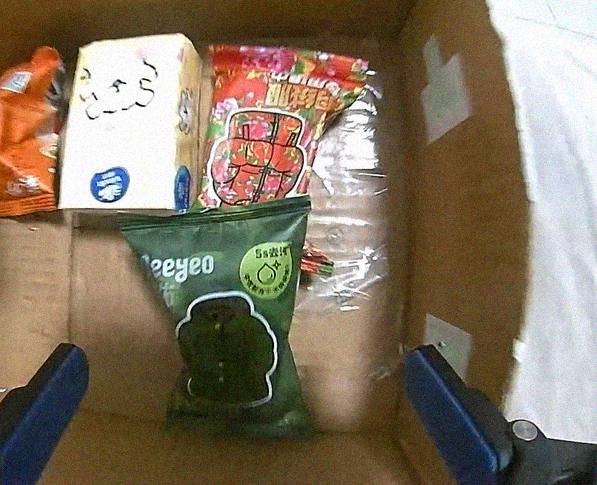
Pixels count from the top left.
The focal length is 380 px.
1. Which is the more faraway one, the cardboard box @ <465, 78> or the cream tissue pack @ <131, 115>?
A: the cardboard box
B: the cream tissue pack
B
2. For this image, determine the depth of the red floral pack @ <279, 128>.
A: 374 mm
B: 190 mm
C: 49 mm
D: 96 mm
B
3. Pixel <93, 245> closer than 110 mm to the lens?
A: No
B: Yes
A
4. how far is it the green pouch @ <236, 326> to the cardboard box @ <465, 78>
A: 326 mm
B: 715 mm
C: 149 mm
C
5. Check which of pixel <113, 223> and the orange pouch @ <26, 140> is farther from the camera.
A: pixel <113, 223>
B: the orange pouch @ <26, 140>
A
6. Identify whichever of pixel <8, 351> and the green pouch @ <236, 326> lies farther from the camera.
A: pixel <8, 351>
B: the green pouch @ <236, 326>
A
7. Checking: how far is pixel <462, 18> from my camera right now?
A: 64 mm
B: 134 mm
B
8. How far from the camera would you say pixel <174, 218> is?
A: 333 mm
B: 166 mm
B
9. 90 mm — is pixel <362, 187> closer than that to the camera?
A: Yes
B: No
B
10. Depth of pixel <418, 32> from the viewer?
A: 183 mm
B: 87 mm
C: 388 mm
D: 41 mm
A
